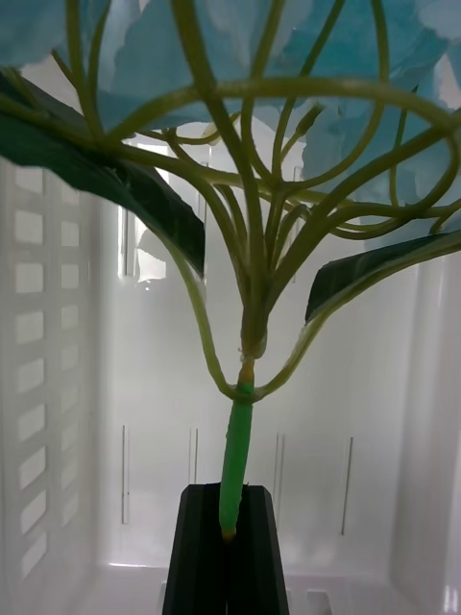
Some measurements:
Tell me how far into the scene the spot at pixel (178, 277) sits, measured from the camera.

Roughly 25.6 cm

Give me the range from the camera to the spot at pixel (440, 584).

Roughly 24.1 cm

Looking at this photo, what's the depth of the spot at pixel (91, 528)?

Roughly 25.6 cm

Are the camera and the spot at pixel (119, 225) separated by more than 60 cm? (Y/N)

N

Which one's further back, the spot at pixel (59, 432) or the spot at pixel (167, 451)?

The spot at pixel (167, 451)

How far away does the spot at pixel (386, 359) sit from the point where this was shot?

Roughly 25.7 cm

